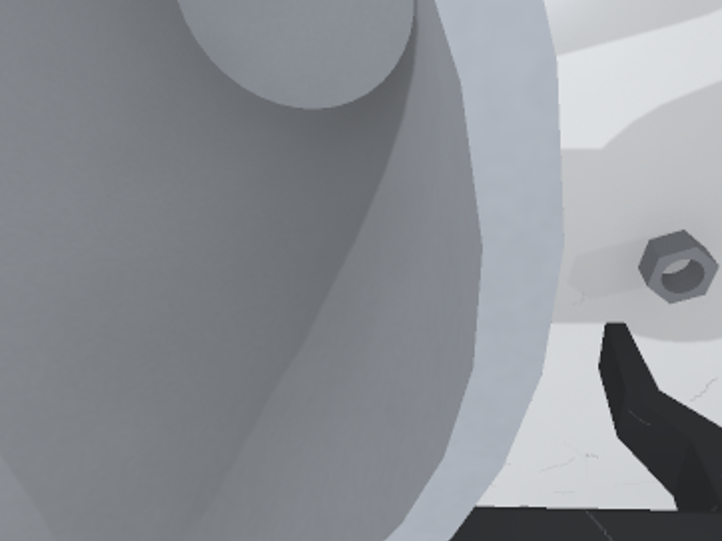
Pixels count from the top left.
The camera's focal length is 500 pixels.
1. Depth of the nut at column 683, row 278 from the viewer?
1: 12.0 centimeters 2: 7.5 centimeters
1: 12.0 centimeters
2. Say the depth of the cup at column 172, row 182.
1: 4.1 centimeters 2: 1.9 centimeters 3: 8.8 centimeters
3: 8.8 centimeters
3. What depth would a depth sensor at the camera report for the spot at pixel column 168, row 182?
1: 8.8 centimeters 2: 4.5 centimeters 3: 1.2 centimeters 4: 2.3 centimeters
1: 8.8 centimeters
4. Could you estimate how far the spot at pixel column 515, row 504 is from the camera?
1: 33.4 centimeters 2: 96.7 centimeters 3: 19.6 centimeters 4: 56.8 centimeters
3: 19.6 centimeters
5. Find out if the spot at pixel column 581, row 24 is farther than 5 centimeters from the camera
1: No 2: Yes
2: Yes
